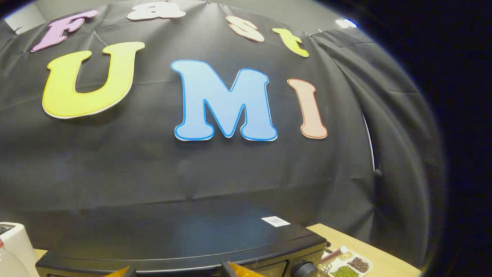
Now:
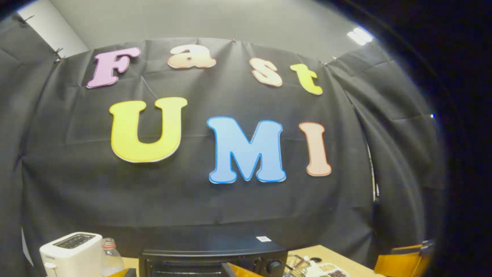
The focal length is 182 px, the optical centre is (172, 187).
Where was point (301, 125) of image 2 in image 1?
[289, 81]
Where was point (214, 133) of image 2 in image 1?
[180, 77]
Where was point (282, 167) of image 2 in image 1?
[272, 123]
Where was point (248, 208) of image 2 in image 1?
[232, 176]
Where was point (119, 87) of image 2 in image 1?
[66, 45]
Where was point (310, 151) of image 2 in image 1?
[303, 110]
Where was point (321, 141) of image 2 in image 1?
[313, 100]
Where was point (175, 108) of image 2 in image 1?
[128, 51]
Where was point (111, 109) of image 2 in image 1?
[50, 64]
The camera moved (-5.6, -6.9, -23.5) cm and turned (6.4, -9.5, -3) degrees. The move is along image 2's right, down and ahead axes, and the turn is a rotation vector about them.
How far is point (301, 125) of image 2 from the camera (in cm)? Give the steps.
Same point in image 1: (289, 81)
Lens distortion: too large to triangulate
Depth by eye ≈ 73.6 cm
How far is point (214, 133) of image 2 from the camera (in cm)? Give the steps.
Same point in image 1: (180, 77)
Lens distortion: too large to triangulate
Depth by eye ≈ 75.7 cm
